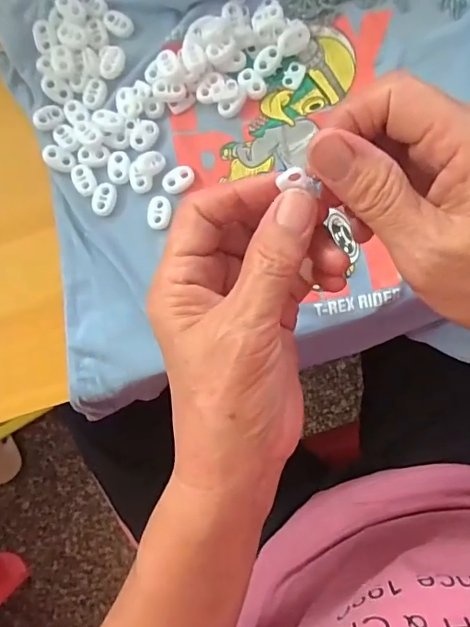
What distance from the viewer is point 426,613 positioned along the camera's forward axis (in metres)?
0.22

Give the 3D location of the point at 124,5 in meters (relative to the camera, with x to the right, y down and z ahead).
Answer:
(-0.078, -0.216, 0.344)

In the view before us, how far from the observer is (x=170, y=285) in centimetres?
20.9

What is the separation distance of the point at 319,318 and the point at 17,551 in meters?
0.80

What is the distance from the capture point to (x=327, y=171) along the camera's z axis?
18.9cm

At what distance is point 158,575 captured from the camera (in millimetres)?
219

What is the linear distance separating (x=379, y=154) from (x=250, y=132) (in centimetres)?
16.8

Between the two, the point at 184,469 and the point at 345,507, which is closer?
the point at 184,469

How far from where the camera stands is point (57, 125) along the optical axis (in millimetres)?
341

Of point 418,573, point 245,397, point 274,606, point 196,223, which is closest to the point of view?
point 245,397

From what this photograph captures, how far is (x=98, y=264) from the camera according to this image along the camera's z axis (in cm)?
33.8

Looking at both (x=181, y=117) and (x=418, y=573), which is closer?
(x=418, y=573)

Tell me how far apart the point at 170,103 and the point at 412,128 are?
0.20 meters

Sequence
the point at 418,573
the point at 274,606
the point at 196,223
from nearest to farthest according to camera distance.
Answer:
the point at 196,223, the point at 418,573, the point at 274,606

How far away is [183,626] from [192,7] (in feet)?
1.21

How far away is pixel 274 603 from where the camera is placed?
329 millimetres

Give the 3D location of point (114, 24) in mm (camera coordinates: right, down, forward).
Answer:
(-84, -202, 343)

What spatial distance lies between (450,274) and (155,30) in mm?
279

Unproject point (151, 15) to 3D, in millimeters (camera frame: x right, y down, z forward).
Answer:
(-59, -209, 344)

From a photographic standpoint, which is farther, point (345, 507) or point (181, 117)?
point (345, 507)

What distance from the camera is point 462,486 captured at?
354mm

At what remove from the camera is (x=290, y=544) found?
38.0cm

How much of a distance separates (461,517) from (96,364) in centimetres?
25.5
